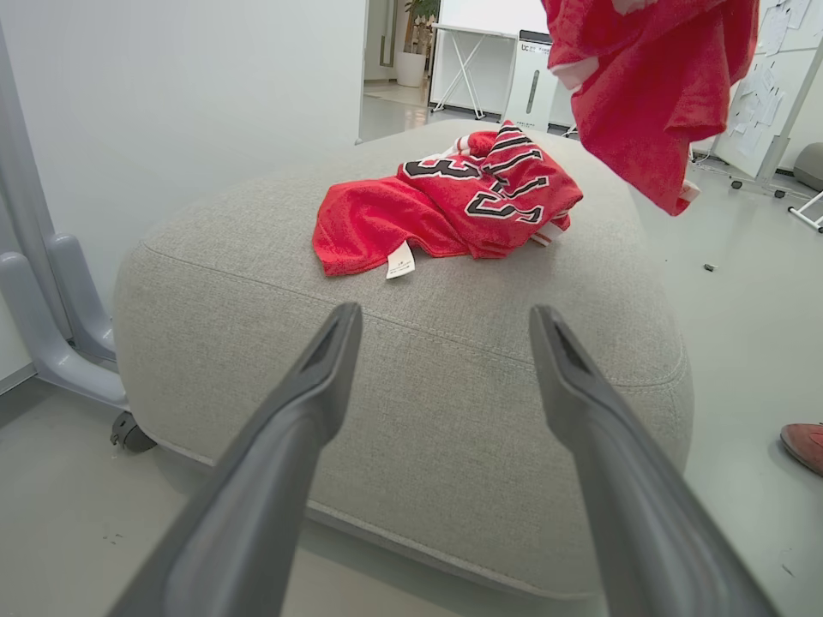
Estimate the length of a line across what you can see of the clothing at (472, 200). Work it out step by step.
Physical size ≈ 21.8 cm
Endpoints: (320, 258), (560, 167)
Size in pixels = √((560 − 320)² + (258 − 167)²) = 257 px
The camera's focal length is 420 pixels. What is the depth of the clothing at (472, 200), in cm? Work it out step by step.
Depth = focal length × physical size / size in pixels = 420 × 21.8 / 257 = 35.6 cm
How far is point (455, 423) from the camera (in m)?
0.301
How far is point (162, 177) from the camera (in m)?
0.659
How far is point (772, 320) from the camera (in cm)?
107.5
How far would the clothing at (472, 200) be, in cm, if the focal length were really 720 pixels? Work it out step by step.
Depth = focal length × physical size / size in pixels = 720 × 21.8 / 257 = 61.1 cm
